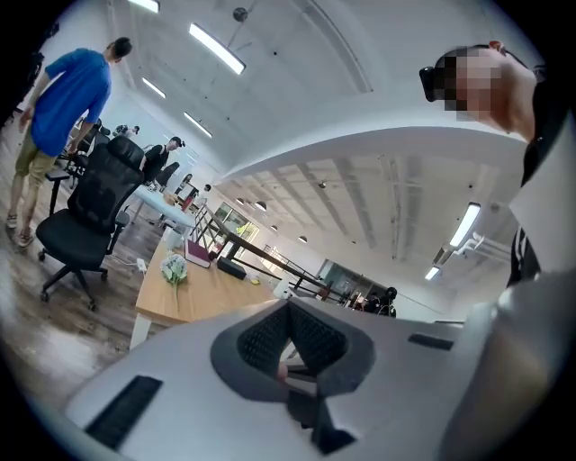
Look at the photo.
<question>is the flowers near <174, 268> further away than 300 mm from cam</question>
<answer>Yes.</answer>
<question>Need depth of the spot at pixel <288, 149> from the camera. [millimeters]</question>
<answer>Around 1557 mm.</answer>
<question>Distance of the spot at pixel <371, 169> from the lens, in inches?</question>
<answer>Around 105.3 in.</answer>
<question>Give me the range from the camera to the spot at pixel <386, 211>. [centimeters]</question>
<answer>Around 348.9 cm.</answer>
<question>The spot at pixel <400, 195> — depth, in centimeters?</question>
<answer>Around 254.9 cm.</answer>
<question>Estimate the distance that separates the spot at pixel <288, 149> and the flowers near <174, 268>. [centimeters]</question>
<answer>Around 167.8 cm.</answer>
